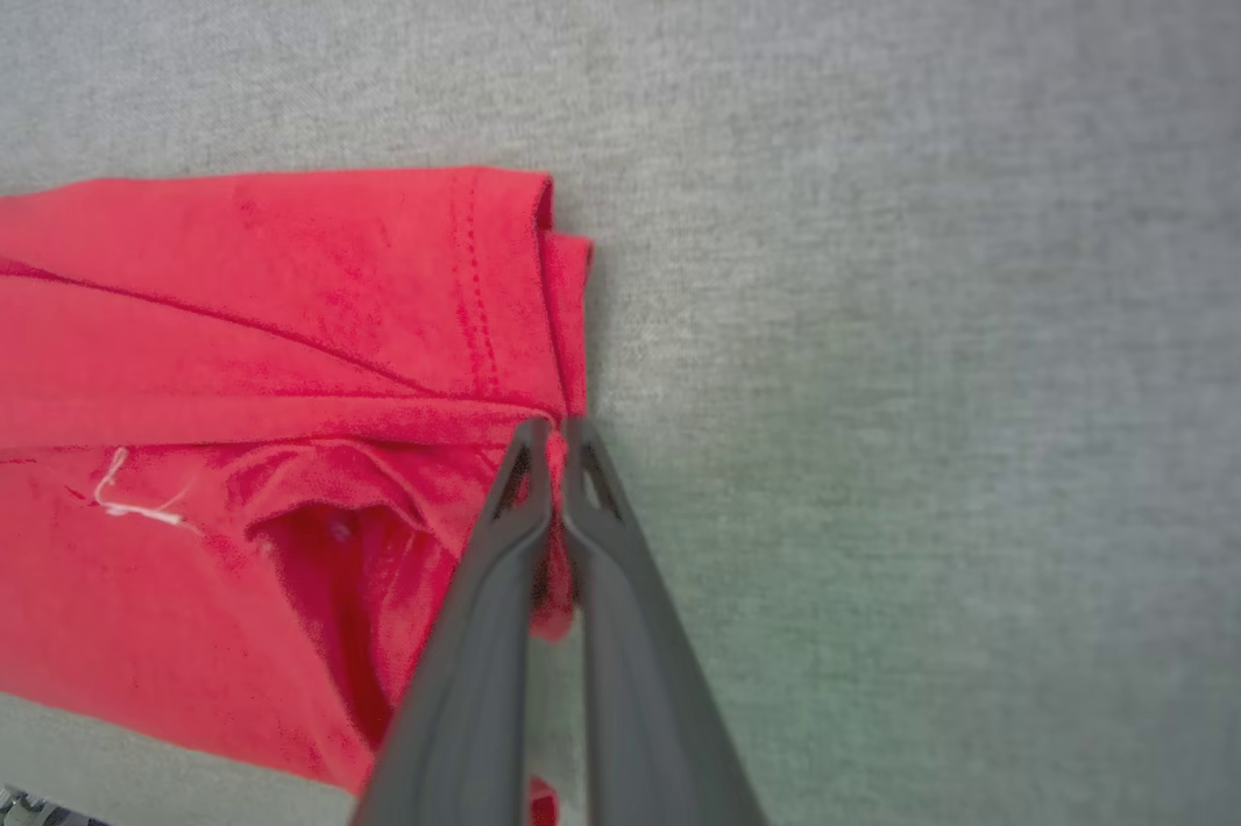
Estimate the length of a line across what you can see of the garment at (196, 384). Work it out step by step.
Real span ≈ 14.1 cm
Edge pixels: (196, 179), (196, 747)
Apparent span = 747 - 179 = 568 px
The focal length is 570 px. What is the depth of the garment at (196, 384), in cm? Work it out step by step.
Depth = focal length * real span / apparent span = 570 * 14.1 / 568 = 14.1 cm
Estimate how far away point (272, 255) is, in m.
0.125
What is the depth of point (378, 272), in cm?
11.7
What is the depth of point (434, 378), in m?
0.117
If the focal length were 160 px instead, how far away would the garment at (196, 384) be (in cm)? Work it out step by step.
Depth = focal length * real span / apparent span = 160 * 14.1 / 568 = 4.0 cm
